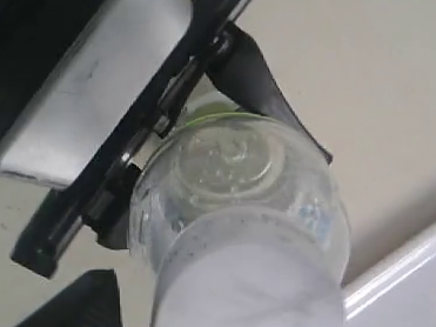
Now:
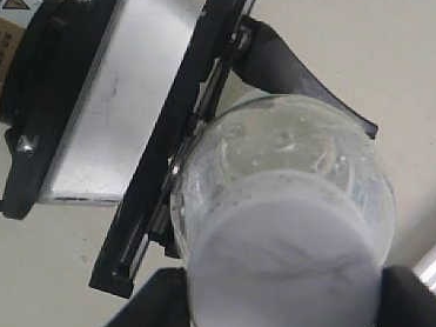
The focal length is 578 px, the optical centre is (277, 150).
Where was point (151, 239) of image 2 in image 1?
[84, 222]
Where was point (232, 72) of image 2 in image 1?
[205, 74]
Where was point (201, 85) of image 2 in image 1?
[172, 79]
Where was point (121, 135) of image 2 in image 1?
[87, 119]
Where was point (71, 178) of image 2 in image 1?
[24, 153]
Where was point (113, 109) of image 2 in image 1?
[85, 92]
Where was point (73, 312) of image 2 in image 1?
out of view
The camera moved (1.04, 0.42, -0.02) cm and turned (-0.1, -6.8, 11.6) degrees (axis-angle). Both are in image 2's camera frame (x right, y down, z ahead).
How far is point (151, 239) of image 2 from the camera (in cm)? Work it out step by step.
Same point in image 1: (84, 222)
Lens distortion: small
Without the rotation = (84, 222) rotated by (0.1, 6.8, -11.6) degrees = (175, 248)
Shift in x = 175 - 151 = 24 px
Pixels from centre = 175 - 277 = -102 px
Depth = (focal length * move right - pixels from centre * move ahead) / shift = (578 * 1.04 - (-102) * (-0.02)) / 24 = (601.12 - 2.04) / 24 = 599.08 / 24 = 25.0 cm
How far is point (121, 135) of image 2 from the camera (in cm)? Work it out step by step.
Same point in image 1: (87, 119)
Lens distortion: small
Without the rotation = (87, 119) rotated by (0.1, 6.8, -11.6) degrees = (158, 150)
Shift in x = 158 - 121 = 37 px
Pixels from centre = 158 - 277 = -119 px
Depth = (focal length * move right - pixels from centre * move ahead) / shift = (578 * 1.04 - (-119) * (-0.02)) / 37 = (601.12 - 2.38) / 37 = 598.74 / 37 = 16.2 cm
